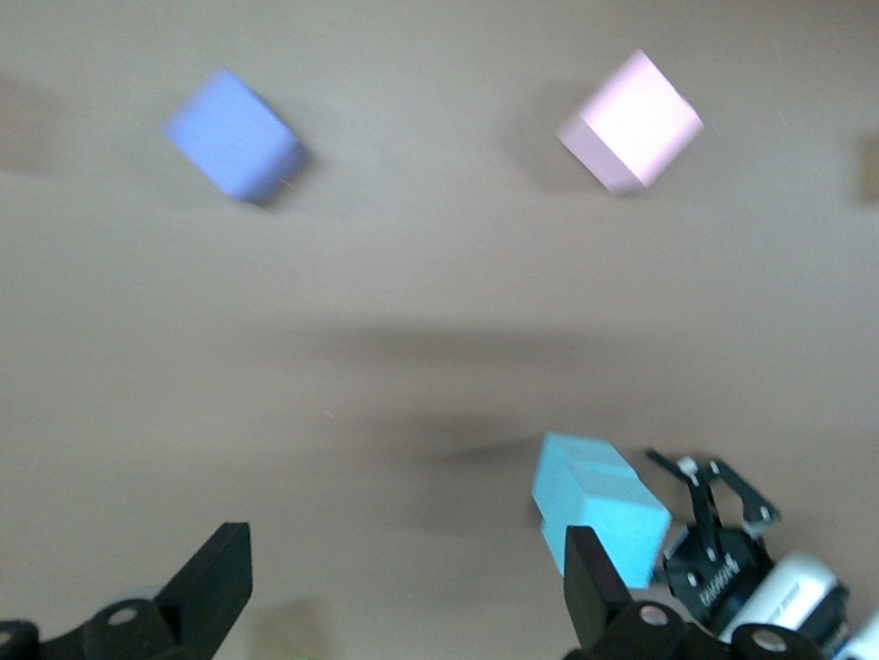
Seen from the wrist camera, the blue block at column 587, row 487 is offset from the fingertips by 4 inches to the right.
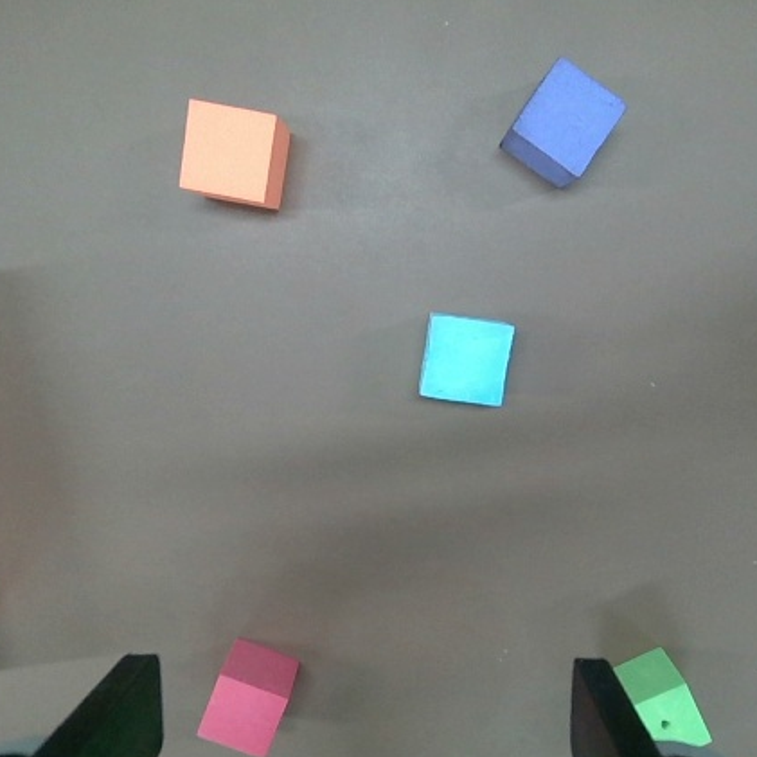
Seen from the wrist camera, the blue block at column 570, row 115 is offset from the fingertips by 5 inches to the right.
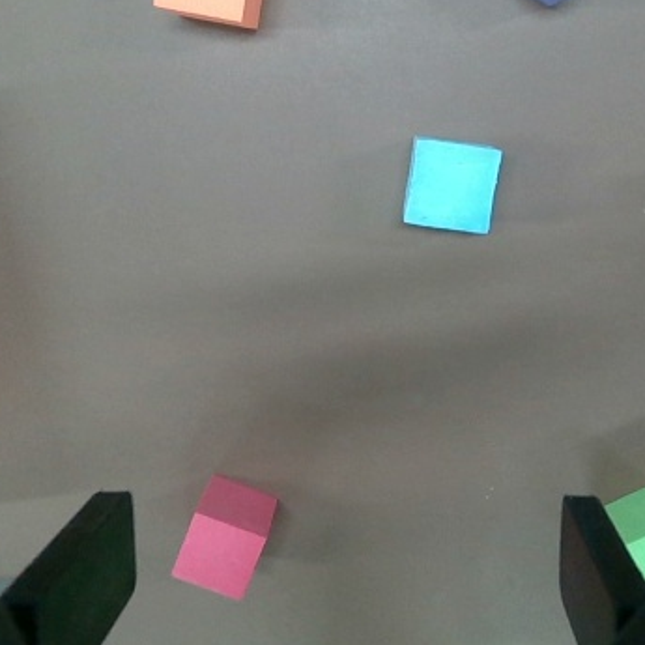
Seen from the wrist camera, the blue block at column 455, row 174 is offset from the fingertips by 2 inches to the right.
